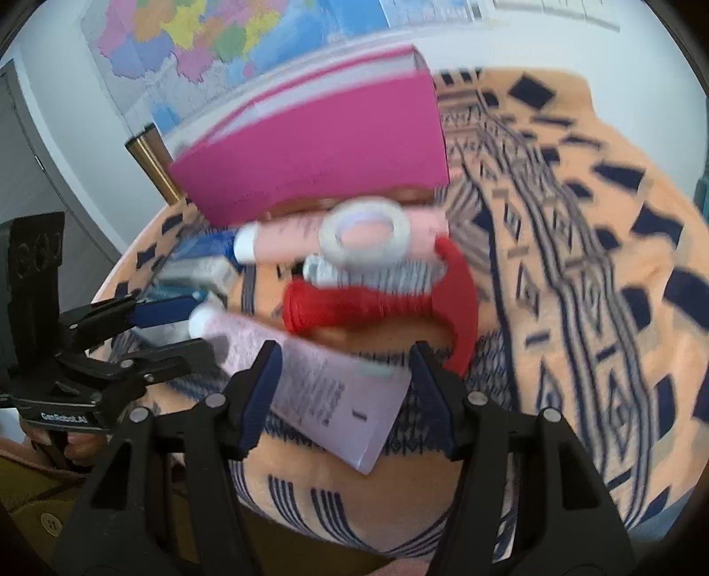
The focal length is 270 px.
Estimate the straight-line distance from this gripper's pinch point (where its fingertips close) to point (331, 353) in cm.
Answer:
0.7

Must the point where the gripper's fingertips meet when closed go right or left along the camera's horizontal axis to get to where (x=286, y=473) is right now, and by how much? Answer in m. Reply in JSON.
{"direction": "left", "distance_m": 0.030}

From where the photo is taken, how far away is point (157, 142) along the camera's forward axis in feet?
1.409

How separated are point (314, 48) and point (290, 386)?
0.493 meters

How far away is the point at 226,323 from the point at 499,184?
234 mm

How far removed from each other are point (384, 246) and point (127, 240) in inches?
59.96

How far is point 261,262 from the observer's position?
217 millimetres

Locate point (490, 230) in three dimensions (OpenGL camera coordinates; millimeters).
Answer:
(102, 33, -169)

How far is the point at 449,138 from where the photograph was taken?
0.280 meters

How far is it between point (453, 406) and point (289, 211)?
19.4 cm

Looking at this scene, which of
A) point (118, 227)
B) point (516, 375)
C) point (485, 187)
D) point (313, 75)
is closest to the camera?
point (516, 375)

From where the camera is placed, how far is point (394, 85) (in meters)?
0.156

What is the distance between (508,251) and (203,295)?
0.715 feet

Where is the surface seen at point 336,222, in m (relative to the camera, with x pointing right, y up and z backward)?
(-0.005, 0.037, -0.178)

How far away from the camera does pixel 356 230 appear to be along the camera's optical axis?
0.588 feet

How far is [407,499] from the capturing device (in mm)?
85

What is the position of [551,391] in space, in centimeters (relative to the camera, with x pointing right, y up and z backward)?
(9.6, -5.2, -9.1)

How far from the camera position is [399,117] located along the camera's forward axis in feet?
0.578

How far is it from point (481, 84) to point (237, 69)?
443 millimetres

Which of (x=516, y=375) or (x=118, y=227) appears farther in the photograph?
(x=118, y=227)

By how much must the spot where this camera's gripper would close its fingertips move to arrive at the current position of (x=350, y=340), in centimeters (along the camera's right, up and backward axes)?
(0.3, 0.1, -2.4)

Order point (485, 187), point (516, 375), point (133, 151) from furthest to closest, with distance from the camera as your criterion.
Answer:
point (133, 151), point (485, 187), point (516, 375)

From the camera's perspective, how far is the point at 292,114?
188 mm

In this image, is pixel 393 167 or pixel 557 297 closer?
pixel 557 297

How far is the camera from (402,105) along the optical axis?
0.552 feet

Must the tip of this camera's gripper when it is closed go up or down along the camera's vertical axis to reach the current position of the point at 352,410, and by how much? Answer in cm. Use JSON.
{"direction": "down", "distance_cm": 2.3}

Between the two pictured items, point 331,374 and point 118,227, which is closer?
point 331,374
